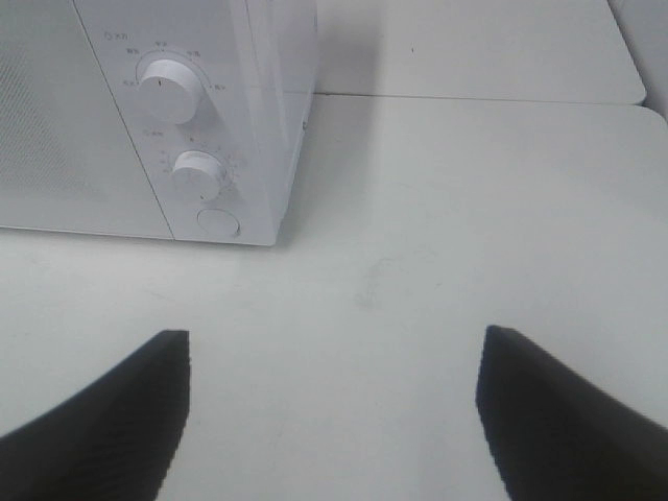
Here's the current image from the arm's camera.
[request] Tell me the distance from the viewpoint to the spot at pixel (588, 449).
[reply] 76 millimetres.
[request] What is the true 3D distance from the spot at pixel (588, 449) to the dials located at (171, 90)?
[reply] 296 millimetres.
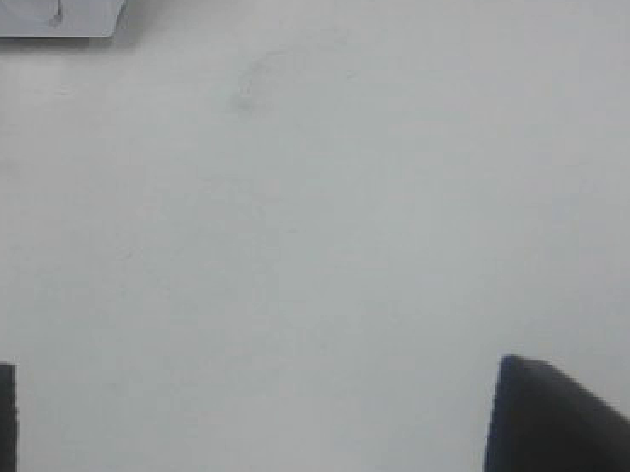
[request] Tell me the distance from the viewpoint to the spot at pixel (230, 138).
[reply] 473 millimetres.
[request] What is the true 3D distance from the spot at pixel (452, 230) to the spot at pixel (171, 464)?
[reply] 181 millimetres.
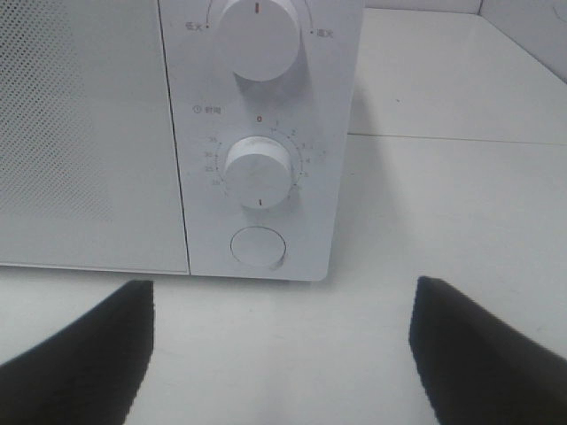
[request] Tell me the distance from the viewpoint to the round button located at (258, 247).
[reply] 279 millimetres.
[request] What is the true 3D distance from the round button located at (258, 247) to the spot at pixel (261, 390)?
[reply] 82 millimetres.
